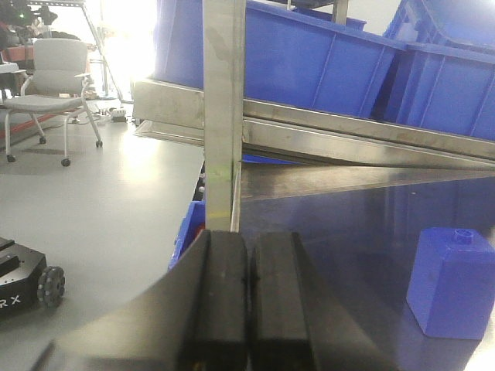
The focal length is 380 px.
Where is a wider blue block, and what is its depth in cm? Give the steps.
Location: (451, 294)
Edge pixels: (448, 337), (455, 229)
Apparent size = √((455 - 448)² + (337 - 229)²) = 108 px
Real size ≈ 7.7 cm
Depth = focal length · real size / apparent size = 380 · 7.7 / 108 = 27.1 cm
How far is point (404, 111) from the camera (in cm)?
70.7
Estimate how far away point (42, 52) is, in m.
2.475
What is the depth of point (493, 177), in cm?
63.0
